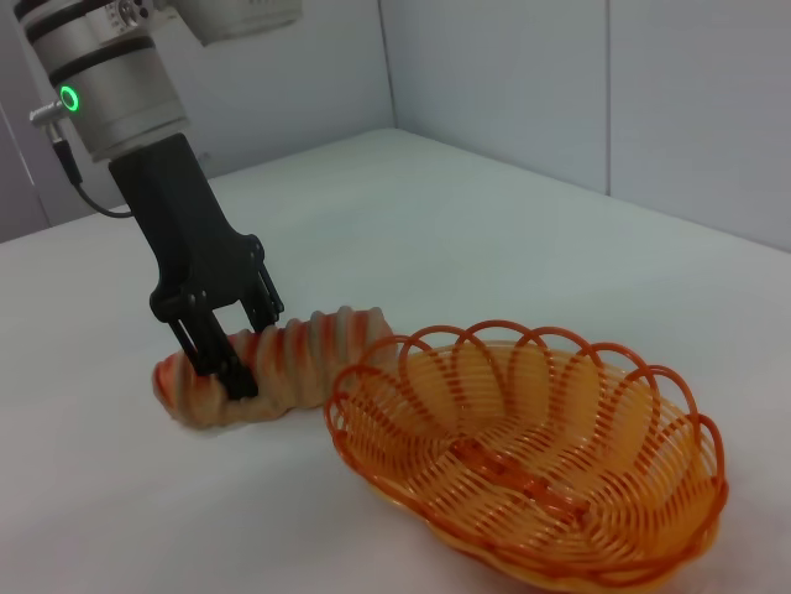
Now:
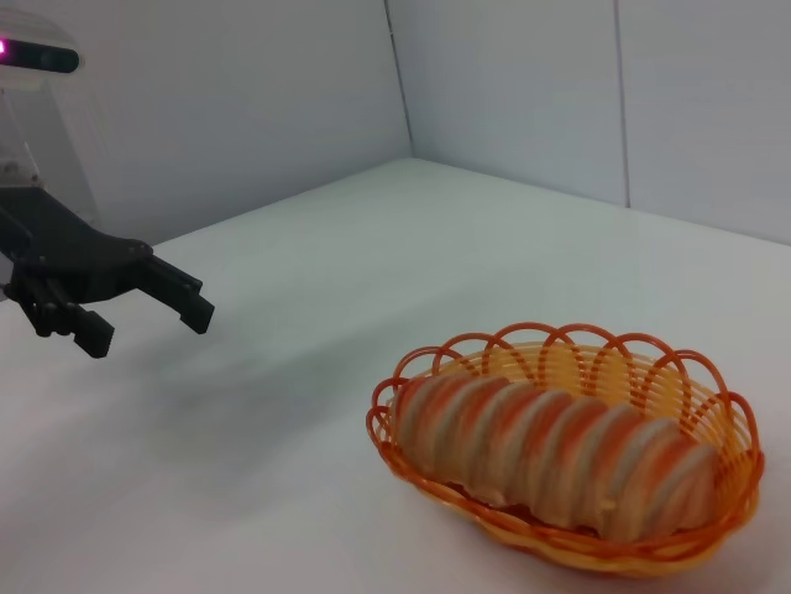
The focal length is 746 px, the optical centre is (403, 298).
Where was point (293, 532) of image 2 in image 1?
[244, 523]
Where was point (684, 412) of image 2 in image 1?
[651, 429]
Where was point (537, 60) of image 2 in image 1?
[529, 38]
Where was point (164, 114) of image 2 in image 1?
hidden
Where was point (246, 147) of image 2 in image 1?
[223, 103]
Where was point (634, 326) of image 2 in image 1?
[607, 326]
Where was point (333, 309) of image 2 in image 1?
[302, 284]
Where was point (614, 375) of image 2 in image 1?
[584, 384]
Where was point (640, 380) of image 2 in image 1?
[610, 391]
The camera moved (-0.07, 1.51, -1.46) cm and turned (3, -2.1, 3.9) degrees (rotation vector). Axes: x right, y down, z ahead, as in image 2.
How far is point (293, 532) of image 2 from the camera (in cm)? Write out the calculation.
In image 1: (244, 523)
Lens distortion: small
With the camera's turn undone = (244, 523) rotated by (-3, 2.1, -3.9) degrees = (287, 574)
Parallax in y = 574 - 532 = 42 px
Pixels from centre = 574 - 298 = 276 px
Depth = (focal length * move down - pixels from centre * move ahead) / parallax = (746 * 1.51 - 276 * (-1.46)) / 42 = (1126.46 - (-402.96)) / 42 = 1529.42 / 42 = 36.4 cm
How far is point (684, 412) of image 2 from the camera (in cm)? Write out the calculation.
In image 1: (651, 429)
Lens distortion: small
With the camera's turn undone = (651, 429) rotated by (-3, 2.1, -3.9) degrees = (694, 453)
Parallax in y = 453 - 412 = 41 px
Pixels from centre = 453 - 298 = 155 px
Depth = (focal length * move down - pixels from centre * move ahead) / parallax = (746 * 1.51 - 155 * (-1.46)) / 41 = (1126.46 - (-226.3)) / 41 = 1352.76 / 41 = 33.0 cm
